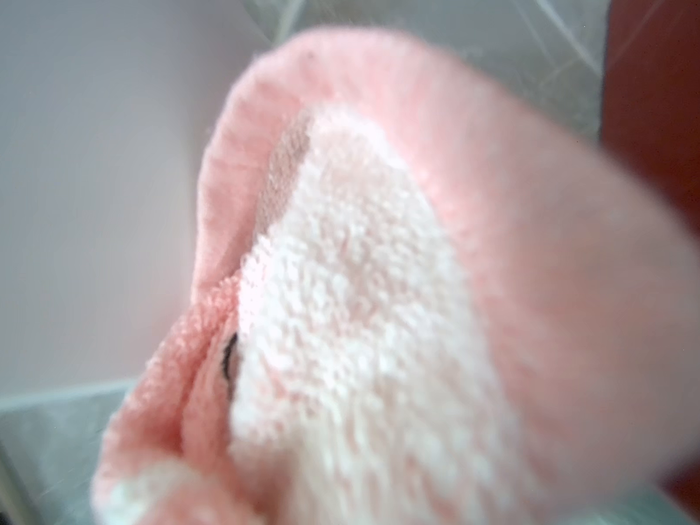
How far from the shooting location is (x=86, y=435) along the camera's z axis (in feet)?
0.724

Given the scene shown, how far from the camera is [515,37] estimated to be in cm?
15.5

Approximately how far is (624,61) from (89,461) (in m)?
0.398

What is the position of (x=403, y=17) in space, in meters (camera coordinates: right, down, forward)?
(0.032, -0.138, 0.177)

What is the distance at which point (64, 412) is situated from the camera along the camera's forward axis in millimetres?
234

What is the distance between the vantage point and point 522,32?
0.505ft

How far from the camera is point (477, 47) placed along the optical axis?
160mm

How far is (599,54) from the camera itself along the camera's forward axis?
0.465ft

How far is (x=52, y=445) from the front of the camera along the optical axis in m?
0.234

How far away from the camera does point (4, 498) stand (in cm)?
24.7

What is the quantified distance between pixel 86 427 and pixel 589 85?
385 mm

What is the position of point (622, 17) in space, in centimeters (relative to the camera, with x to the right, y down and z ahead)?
(11.7, -9.8, 13.5)

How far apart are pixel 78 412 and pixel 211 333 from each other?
0.264 meters

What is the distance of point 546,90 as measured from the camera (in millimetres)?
147

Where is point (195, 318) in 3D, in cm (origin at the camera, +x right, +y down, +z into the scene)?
(-4.1, 1.4, 7.4)
